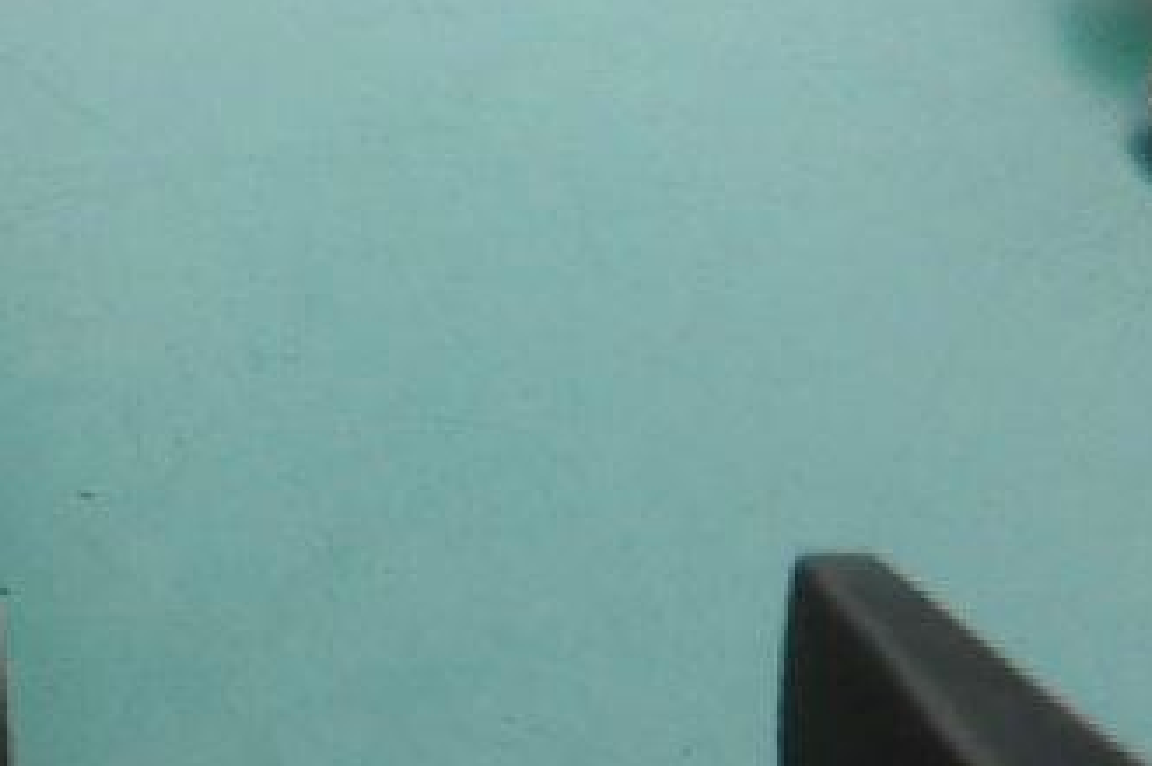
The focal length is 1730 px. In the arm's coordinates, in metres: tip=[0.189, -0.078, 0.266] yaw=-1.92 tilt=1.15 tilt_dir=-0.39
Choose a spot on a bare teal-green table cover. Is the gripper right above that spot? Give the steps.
Bare teal-green table cover: pixel (362, 138)
Where the gripper would land: below the picture
Offset right in the picture ≈ 0.012 m
Offset up in the picture ≈ 0.278 m
Picture right, in the arm's axes = (cos(yaw), sin(yaw)) = (cos(-1.92), sin(-1.92)) = (-0.342, -0.940)
Picture up, in the arm's axes = (-sin(yaw), cos(yaw)) = (0.940, -0.342)
Move = offset right × picture right + offset up × picture up = 0.012 × (-0.342, -0.940) + 0.278 × (0.940, -0.342) = (0.257, -0.106) m
Goal = tip + move = (0.189, -0.078) + (0.257, -0.106) = (0.446, -0.184) m
Length of the move = √(0.257² + (-0.106)²) = 0.278 m
Lined up (within 0.02 m)? 0.278 ≥ 0.02, so no
